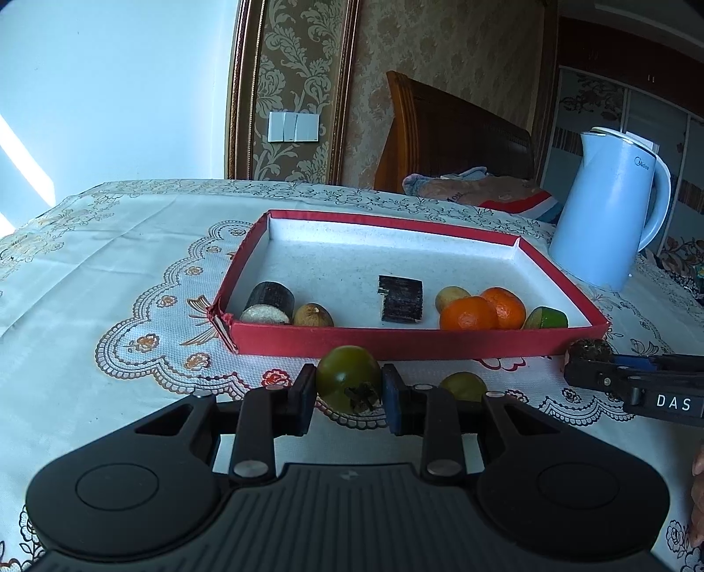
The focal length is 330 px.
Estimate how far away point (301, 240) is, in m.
0.351
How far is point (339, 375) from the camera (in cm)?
13.4
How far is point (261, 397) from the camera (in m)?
0.092
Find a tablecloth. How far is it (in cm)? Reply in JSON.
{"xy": [110, 273], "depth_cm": 25.9}
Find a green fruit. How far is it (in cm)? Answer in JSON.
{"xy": [348, 384], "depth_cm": 13.3}
